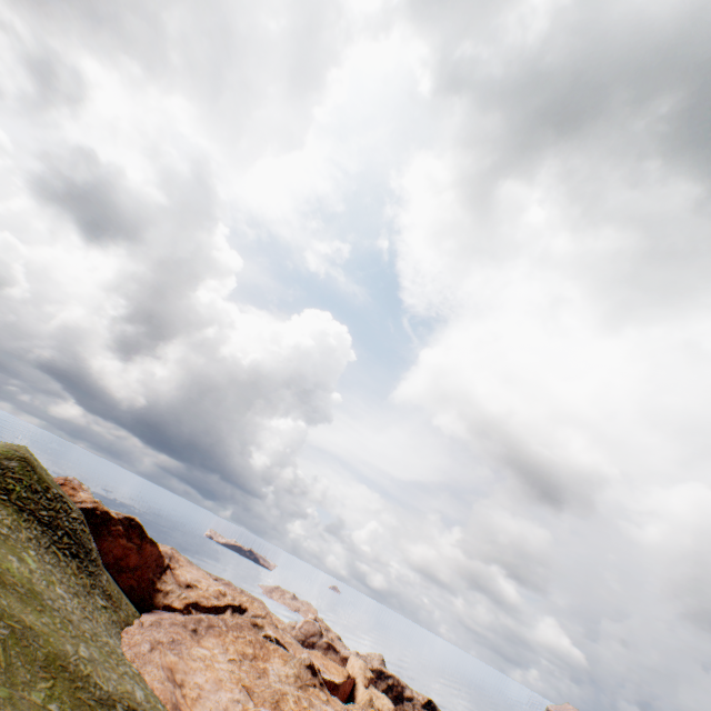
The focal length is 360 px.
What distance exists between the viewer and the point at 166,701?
1076 inches

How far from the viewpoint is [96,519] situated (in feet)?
160

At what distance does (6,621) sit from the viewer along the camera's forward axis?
1966 centimetres

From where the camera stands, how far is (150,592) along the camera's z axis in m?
54.3

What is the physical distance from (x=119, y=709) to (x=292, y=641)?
206 feet

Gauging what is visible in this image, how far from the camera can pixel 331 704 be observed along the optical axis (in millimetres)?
48875

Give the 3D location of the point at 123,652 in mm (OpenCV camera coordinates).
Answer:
(-20402, 26175, 31312)

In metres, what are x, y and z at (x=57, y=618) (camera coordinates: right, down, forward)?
(-21.20, 18.67, 25.27)

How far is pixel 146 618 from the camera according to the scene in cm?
4141

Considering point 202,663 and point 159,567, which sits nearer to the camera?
point 202,663

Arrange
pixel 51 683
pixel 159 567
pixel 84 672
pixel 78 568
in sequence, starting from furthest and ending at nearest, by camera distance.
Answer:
pixel 159 567 > pixel 78 568 > pixel 84 672 > pixel 51 683

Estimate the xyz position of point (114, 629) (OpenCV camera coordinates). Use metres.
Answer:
(-23.02, 26.21, 34.03)

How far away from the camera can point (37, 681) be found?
18.2 meters

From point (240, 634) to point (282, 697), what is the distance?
18261 millimetres

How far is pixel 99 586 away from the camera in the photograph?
37969 mm

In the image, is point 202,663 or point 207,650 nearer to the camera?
point 202,663

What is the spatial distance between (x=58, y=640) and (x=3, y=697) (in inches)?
331

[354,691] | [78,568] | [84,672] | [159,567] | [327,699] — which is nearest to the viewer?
[84,672]

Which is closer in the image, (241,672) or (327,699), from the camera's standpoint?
(241,672)

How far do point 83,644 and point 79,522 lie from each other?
19.5 meters

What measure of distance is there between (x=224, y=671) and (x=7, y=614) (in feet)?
89.7

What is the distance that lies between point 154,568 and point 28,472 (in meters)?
31.2

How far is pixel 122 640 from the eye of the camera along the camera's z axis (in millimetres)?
33469
